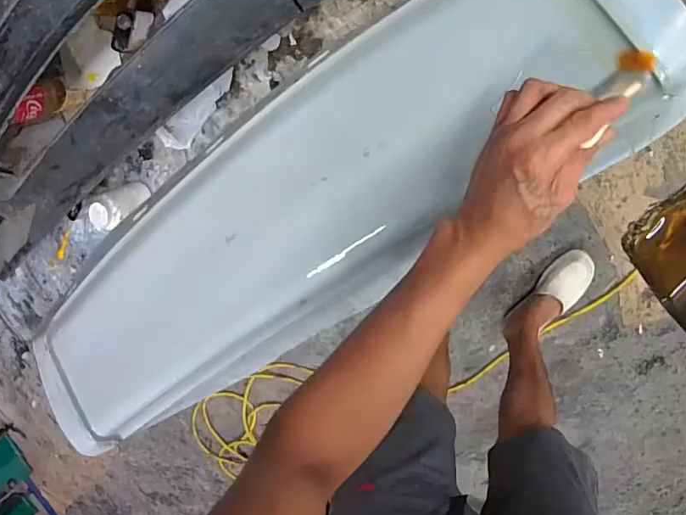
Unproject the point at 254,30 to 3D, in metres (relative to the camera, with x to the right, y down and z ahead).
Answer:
(-0.151, -0.350, 0.763)

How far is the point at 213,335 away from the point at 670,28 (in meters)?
0.598

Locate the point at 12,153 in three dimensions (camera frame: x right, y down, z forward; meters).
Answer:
(-0.906, -0.234, 1.181)

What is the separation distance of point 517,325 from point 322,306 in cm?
62.4

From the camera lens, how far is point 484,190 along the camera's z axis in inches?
14.51

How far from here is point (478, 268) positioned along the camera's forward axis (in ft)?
1.229

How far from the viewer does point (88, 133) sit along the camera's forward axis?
0.850m

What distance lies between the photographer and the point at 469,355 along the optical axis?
128.4 cm

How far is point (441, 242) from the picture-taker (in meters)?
0.396

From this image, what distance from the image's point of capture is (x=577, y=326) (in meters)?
1.190

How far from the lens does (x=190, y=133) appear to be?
120.5 cm

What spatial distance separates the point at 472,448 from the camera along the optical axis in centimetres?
136.6

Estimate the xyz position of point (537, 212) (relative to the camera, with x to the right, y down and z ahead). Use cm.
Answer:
(13.6, -3.0, 34.9)

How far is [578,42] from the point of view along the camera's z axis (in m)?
0.398
